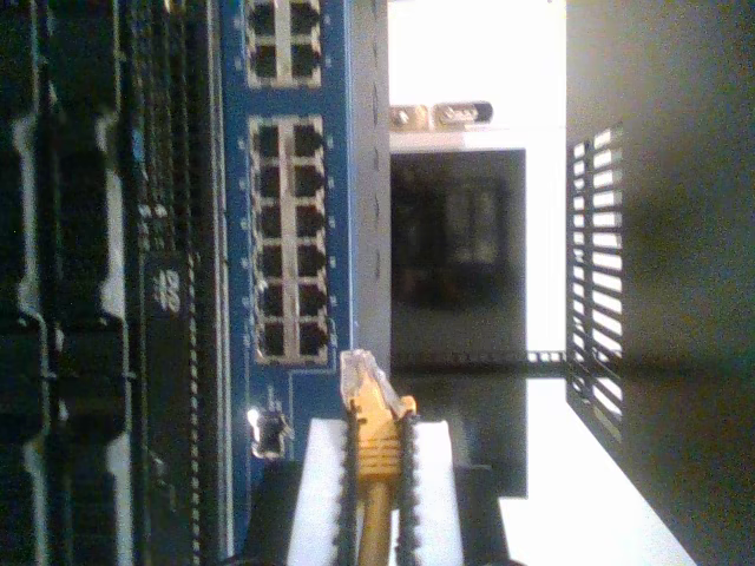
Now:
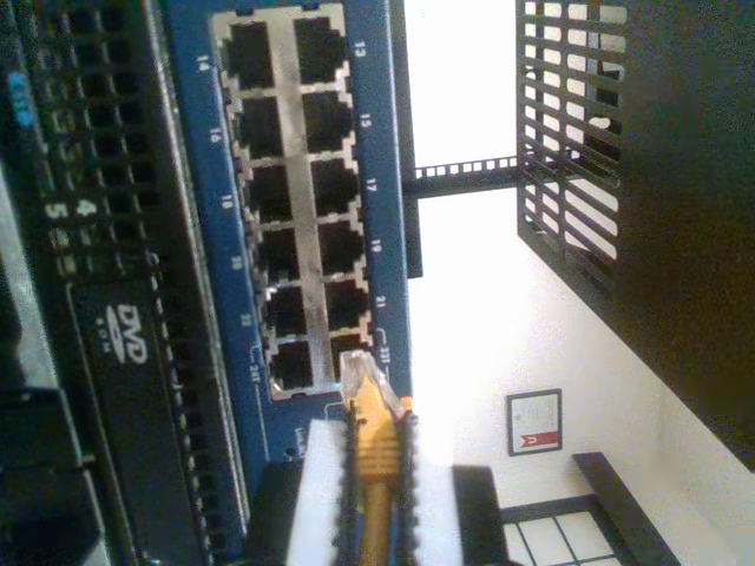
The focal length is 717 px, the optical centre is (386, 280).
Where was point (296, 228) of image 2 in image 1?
[283, 244]
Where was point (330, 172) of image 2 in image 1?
[307, 212]
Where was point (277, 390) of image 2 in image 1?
[260, 356]
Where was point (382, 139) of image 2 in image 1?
[340, 194]
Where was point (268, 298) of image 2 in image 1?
[261, 289]
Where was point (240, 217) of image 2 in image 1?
[250, 235]
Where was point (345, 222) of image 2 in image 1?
[314, 245]
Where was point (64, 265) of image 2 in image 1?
[143, 244]
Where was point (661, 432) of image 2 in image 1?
out of view
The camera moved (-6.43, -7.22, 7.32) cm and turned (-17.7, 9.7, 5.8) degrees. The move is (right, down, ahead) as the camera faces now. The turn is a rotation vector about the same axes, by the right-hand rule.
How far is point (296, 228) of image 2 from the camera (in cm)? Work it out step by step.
Match in image 1: (283, 244)
Lens distortion: small
Without the rotation = (283, 244) rotated by (17.7, -9.7, -5.8) degrees = (127, 23)
Disparity in y = 23 − 228 = -205 px
Pixels from centre = 23 − 280 = -257 px
Depth = (focal length × move down − pixels from centre × move ahead) ÷ disparity = (717 × (-7.22) − (-257) × 7.32) ÷ (-205) = (-5176.74 − (-1881.24)) ÷ (-205) = -3295.5 ÷ (-205) = 16.1 cm
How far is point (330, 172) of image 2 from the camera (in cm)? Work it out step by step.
Match in image 1: (307, 212)
Lens distortion: small
Without the rotation = (307, 212) rotated by (17.7, -9.7, -5.8) degrees = (148, -17)
Disparity in y = -17 − 172 = -189 px
Pixels from centre = -17 − 280 = -297 px
Depth = (focal length × move down − pixels from centre × move ahead) ÷ disparity = (717 × (-7.22) − (-297) × 7.32) ÷ (-189) = (-5176.74 − (-2174.04)) ÷ (-189) = -3002.7 ÷ (-189) = 15.9 cm
